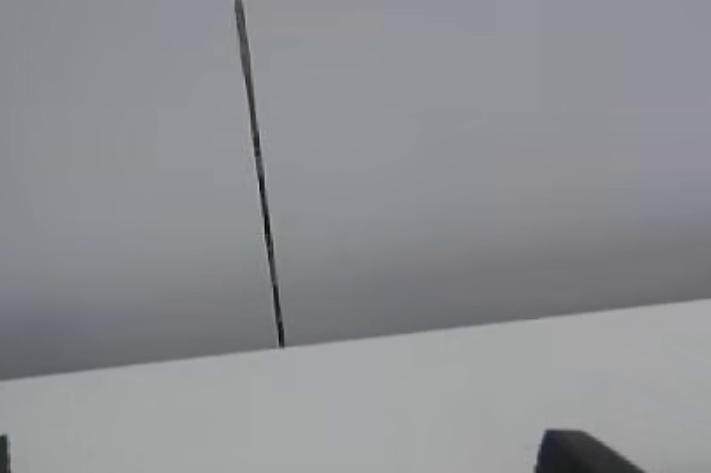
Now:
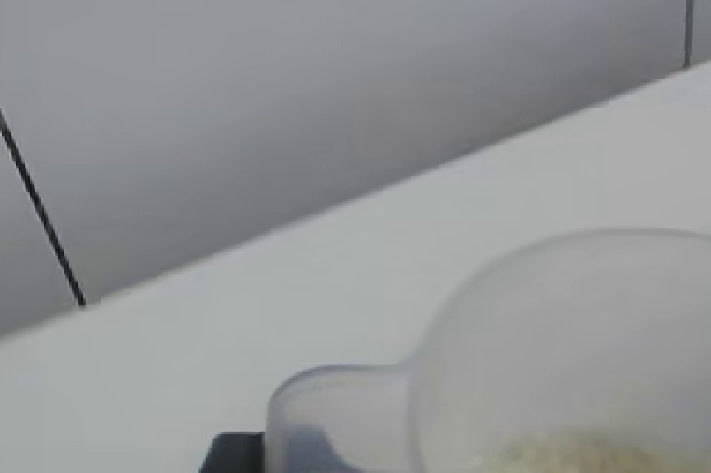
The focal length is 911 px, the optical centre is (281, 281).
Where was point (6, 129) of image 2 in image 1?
[267, 193]
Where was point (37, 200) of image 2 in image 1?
[274, 248]
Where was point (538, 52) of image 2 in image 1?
[702, 221]
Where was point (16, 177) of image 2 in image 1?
[265, 228]
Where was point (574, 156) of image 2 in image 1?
[704, 312]
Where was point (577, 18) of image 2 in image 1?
out of view
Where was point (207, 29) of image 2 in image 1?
[432, 151]
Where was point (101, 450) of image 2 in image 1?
[285, 438]
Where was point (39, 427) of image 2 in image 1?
[243, 412]
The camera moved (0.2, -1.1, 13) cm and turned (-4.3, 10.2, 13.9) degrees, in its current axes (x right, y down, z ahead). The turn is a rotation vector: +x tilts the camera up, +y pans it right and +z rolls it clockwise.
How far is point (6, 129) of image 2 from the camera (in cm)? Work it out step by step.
In image 1: (267, 193)
Lens distortion: small
Without the rotation = (267, 193) rotated by (4.3, -10.2, -13.9) degrees = (73, 147)
Parallax in x = 73 − 6 = 67 px
Pixels from centre = 73 − 281 = -208 px
Depth = (focal length × move right − pixels from centre × move ahead) ÷ parallax = (911 × 0.2 − (-208) × 13) ÷ 67 = (182.2 − (-2704)) ÷ 67 = 2886.2 ÷ 67 = 43.1 cm
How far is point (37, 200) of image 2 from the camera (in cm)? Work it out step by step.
In image 1: (274, 248)
Lens distortion: small
Without the rotation = (274, 248) rotated by (4.3, -10.2, -13.9) degrees = (95, 201)
Parallax in x = 95 − 37 = 58 px
Pixels from centre = 95 − 281 = -186 px
Depth = (focal length × move right − pixels from centre × move ahead) ÷ parallax = (911 × 0.2 − (-186) × 13) ÷ 58 = (182.2 − (-2418)) ÷ 58 = 2600.2 ÷ 58 = 44.8 cm
